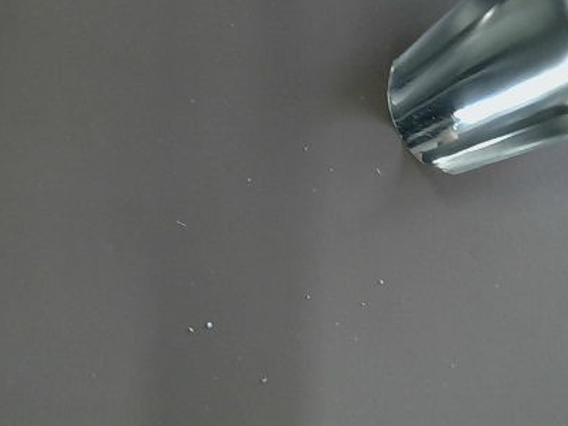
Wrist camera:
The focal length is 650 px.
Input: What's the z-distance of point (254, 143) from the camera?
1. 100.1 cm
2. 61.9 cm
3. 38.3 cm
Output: 3
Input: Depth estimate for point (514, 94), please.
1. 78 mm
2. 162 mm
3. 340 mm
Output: 3
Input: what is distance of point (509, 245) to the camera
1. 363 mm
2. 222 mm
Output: 1
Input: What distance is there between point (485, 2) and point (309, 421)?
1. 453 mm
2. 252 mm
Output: 2
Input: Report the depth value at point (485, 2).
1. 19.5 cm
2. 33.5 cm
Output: 2
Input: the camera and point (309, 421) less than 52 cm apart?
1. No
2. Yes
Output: 2
